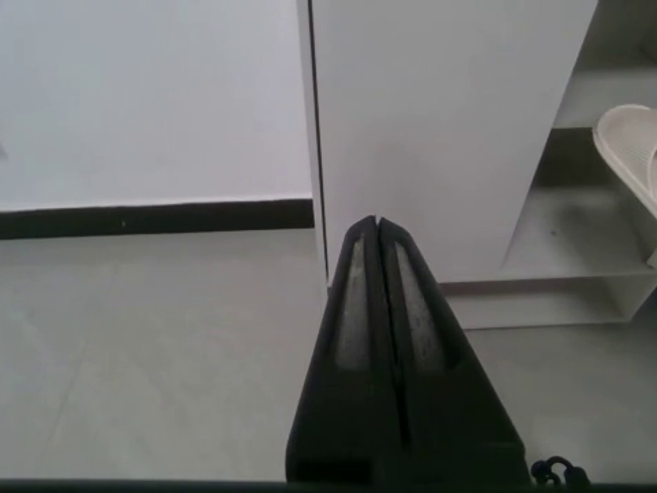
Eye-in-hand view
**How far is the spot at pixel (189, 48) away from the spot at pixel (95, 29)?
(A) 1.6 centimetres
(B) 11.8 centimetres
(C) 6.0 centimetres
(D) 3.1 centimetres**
B

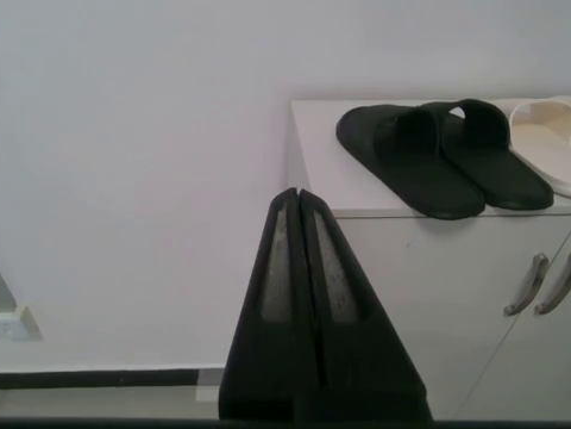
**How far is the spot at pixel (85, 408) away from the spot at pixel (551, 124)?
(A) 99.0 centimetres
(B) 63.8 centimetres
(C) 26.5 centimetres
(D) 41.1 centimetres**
A

